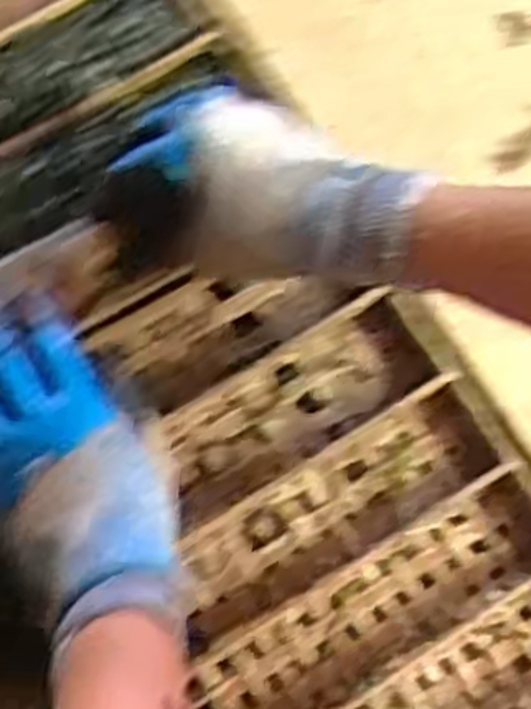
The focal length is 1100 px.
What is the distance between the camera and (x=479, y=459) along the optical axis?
0.64 meters

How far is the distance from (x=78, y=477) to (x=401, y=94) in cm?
32.3

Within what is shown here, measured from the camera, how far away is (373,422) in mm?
623

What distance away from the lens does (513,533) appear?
63.1 cm

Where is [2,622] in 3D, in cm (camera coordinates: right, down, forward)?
(-15.7, 15.9, 63.4)

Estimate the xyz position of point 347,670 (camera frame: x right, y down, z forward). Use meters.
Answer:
(0.045, 0.171, 0.589)

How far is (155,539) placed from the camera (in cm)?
51.6

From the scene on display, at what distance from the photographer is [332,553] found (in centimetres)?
60.2

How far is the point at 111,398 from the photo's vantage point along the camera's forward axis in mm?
550

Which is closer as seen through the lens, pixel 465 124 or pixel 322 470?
pixel 322 470

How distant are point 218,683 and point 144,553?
0.11 meters

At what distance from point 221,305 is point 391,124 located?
150 millimetres

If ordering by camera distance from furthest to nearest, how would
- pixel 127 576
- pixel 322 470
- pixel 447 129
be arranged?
pixel 447 129
pixel 322 470
pixel 127 576

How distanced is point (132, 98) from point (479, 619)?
0.35 metres

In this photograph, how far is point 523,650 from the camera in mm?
610

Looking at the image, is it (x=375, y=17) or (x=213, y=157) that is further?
(x=375, y=17)

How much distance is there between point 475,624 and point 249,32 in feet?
1.19

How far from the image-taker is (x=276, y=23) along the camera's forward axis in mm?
680

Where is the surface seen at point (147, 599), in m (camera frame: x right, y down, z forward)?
(-0.054, 0.112, 0.495)

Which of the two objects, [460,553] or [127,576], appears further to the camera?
[460,553]

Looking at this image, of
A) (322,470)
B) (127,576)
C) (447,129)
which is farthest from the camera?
(447,129)

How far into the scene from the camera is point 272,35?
0.68 m

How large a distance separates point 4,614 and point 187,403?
17.0 centimetres
